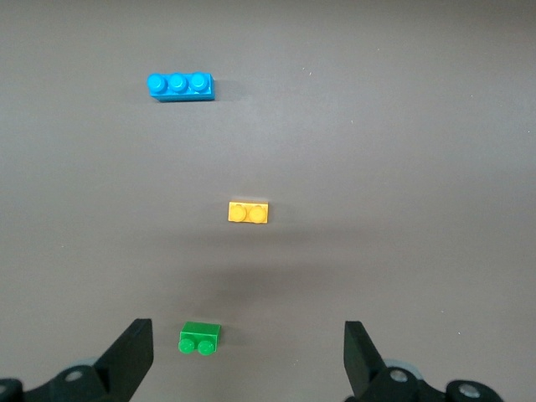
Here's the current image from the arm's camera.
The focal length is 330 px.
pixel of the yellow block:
(248, 212)
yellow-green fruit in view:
N.
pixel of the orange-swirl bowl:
Not in this picture.
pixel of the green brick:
(200, 337)
